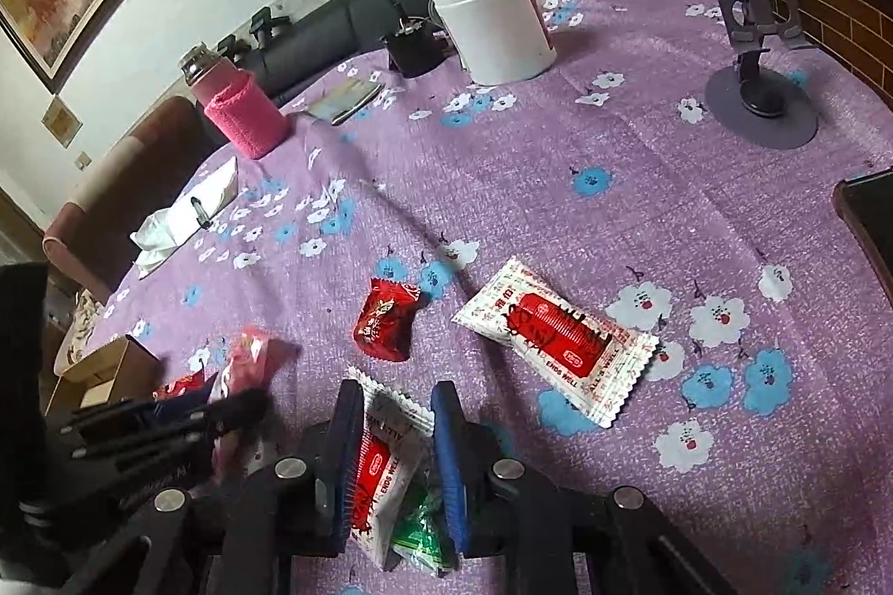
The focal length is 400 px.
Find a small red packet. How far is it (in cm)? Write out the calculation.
Pixel: (386, 320)
Endpoints: (377, 359), (398, 282)
Apparent size = √((398 - 377)² + (359 - 282)²) = 80 px
Physical size ≈ 3.9 cm
Distance = focal length × physical size / apparent size = 400 × 3.9 / 80 = 19.5 cm
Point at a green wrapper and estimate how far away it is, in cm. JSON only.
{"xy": [422, 535], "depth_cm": 11.7}
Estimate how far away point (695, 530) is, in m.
0.08
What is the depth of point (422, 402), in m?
0.17
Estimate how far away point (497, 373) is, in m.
0.15
